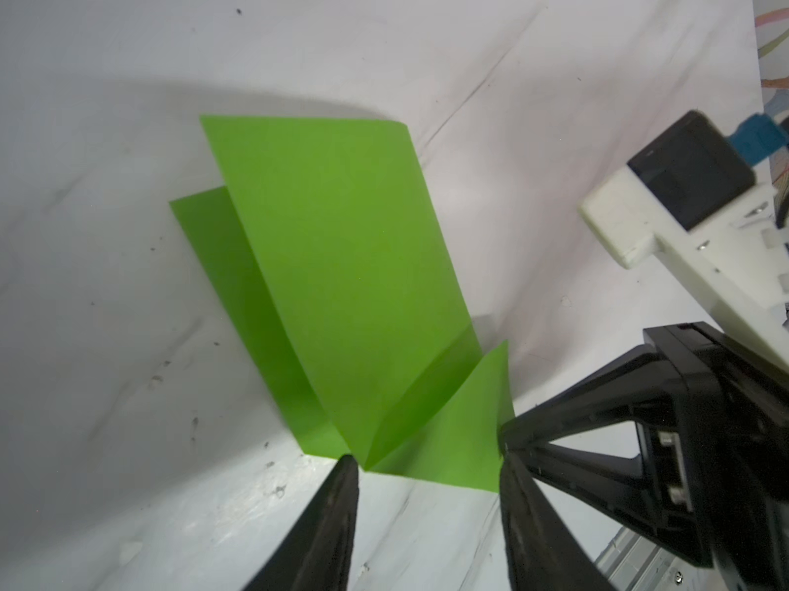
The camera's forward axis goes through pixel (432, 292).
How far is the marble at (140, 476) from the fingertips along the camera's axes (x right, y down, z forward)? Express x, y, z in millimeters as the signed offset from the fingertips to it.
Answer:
(-95, 8, 16)
